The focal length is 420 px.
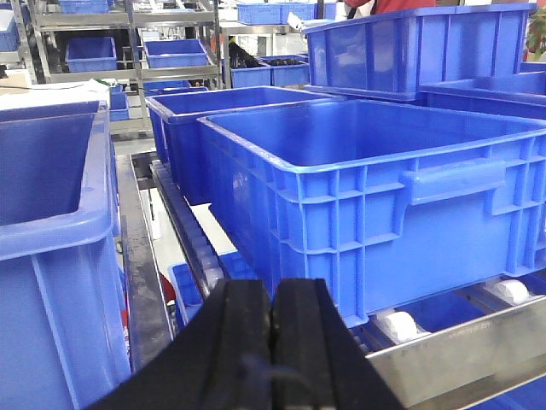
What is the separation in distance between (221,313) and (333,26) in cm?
101.7

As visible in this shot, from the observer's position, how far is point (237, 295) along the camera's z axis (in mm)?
103

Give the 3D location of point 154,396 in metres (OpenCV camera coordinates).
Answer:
(-0.017, 0.034, 0.070)

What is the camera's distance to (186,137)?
2.298 ft

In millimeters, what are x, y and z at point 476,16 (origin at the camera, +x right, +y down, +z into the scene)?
(431, -337, 858)

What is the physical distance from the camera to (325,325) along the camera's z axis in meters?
0.09

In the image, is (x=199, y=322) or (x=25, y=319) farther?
(x=25, y=319)

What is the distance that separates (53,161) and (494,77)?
859 mm

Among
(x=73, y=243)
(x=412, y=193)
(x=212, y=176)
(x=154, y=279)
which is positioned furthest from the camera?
(x=212, y=176)

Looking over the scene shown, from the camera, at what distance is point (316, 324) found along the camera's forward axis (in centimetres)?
9.1

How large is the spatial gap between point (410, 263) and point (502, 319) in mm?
89

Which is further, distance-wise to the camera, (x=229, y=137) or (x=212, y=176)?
(x=212, y=176)

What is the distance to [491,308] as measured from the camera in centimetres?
47.1

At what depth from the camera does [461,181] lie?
375 mm

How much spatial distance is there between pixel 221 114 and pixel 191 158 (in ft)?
0.29

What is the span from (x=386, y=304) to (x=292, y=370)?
36.2 centimetres

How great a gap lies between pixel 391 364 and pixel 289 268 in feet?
0.39

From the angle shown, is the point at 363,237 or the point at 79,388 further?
the point at 363,237

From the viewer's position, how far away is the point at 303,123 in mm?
758

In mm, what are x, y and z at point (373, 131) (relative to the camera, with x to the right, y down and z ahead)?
(197, -95, 747)

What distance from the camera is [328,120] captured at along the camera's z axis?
0.78 metres

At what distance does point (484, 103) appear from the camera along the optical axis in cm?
70.1

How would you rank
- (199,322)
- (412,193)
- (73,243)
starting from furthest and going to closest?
(412,193) → (73,243) → (199,322)
